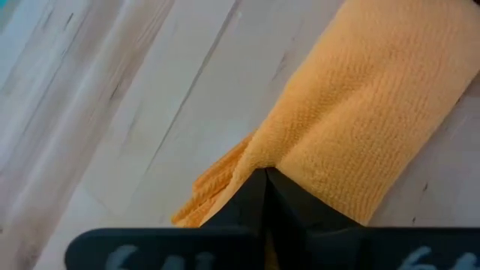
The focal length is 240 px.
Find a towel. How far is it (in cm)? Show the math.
Location: (377, 85)
Opposite edges: (288, 82), (398, 174)
Apparent size = √((398 - 288)² + (174 - 82)²) = 143 px
Physical size ≈ 5.5 cm
Depth = focal length · physical size / apparent size = 240 · 5.5 / 143 = 9.2 cm
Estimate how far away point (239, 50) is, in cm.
12.3
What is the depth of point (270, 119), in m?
0.10
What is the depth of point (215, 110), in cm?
12.2
